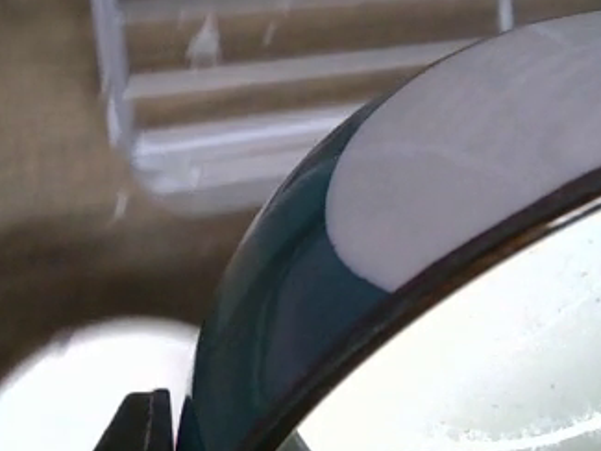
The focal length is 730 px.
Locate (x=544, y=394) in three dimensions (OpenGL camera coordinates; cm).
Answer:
(3.9, -2.7, -12.7)

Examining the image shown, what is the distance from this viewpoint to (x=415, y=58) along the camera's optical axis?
1.161 feet

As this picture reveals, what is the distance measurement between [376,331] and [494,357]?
0.06m

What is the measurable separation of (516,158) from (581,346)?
6.5 centimetres

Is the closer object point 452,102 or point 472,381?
point 452,102

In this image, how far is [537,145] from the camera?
6.9 centimetres

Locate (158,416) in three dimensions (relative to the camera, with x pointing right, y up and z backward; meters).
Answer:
(-0.016, -0.022, -0.083)

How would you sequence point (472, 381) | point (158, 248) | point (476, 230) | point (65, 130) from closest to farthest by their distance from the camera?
point (476, 230), point (472, 381), point (65, 130), point (158, 248)

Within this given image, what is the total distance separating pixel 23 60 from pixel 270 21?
11.0 centimetres

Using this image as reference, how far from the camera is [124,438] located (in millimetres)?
76

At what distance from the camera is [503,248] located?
63 mm

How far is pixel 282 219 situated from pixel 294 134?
249 mm

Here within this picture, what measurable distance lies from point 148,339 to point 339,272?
0.620 feet

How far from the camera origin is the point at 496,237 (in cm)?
6.3

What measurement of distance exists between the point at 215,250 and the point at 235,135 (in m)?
0.05

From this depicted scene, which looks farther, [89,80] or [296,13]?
[296,13]

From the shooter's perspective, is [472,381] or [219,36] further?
[219,36]

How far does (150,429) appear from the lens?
3.11 inches

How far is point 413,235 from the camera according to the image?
0.220 ft

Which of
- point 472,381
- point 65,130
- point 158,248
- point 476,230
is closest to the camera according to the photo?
point 476,230

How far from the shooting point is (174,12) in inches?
11.72

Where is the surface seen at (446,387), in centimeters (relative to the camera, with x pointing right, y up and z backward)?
(2.2, -2.5, -12.0)

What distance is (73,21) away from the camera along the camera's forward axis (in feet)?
0.91
